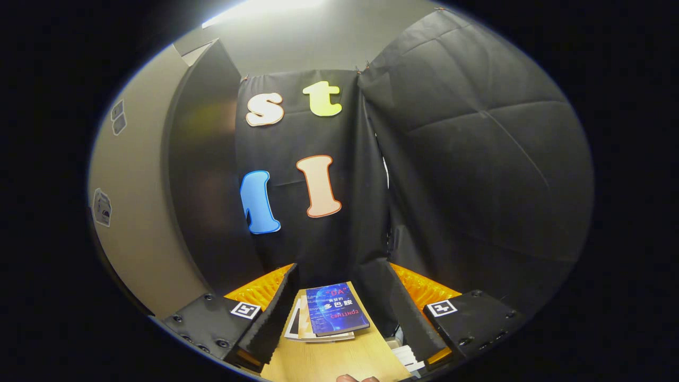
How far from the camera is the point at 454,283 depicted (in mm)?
417

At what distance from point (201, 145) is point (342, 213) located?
0.670 meters

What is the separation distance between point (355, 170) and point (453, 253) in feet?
1.957

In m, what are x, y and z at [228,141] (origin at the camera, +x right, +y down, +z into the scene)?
(-0.337, -0.179, 0.407)

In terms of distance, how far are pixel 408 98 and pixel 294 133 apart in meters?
0.528

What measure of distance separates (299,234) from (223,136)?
0.570m

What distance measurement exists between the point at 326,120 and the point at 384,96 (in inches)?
12.39

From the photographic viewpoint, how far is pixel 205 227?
0.850ft

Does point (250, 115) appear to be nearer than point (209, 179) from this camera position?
No

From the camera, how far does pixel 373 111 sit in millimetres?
708

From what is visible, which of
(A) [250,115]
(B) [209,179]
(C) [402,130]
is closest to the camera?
(B) [209,179]

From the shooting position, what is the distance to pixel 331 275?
0.825m

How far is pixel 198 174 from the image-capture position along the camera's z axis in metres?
0.255

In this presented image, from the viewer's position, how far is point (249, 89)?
63.5 cm

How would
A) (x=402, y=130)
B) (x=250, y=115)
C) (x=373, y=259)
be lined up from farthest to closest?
(x=373, y=259) → (x=250, y=115) → (x=402, y=130)

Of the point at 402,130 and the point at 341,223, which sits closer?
the point at 402,130

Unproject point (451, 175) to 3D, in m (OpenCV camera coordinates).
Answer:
(0.315, -0.062, 0.407)

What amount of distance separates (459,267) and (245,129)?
41.66 inches

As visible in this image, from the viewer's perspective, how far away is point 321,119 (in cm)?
76.4

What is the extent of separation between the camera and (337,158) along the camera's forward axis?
78.9cm

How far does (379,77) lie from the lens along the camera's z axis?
0.596m

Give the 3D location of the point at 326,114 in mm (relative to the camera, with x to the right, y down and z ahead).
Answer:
(-73, -453, 764)
